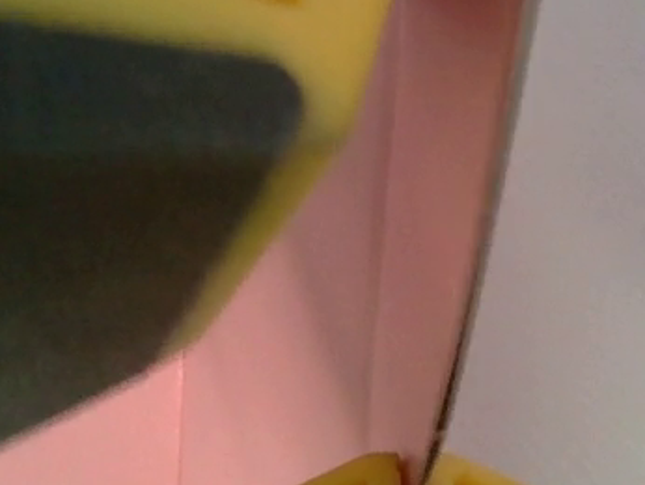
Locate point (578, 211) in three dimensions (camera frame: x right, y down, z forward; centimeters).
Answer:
(9.3, -1.1, 25.5)

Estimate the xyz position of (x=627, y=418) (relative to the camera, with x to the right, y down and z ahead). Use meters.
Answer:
(0.102, 0.059, 0.238)

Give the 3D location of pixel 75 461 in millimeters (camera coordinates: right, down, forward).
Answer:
(-80, 71, 250)

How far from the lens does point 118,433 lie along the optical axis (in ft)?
0.806

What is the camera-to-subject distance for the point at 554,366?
0.806 feet

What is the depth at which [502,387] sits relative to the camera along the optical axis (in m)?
0.248

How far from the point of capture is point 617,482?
9.23 inches

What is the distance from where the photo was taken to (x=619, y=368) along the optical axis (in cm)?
24.2

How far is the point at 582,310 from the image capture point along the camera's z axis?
0.248 meters

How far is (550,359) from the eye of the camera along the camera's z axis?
24.6 cm

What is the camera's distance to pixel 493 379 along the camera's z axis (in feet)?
0.816

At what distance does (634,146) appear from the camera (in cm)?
25.6
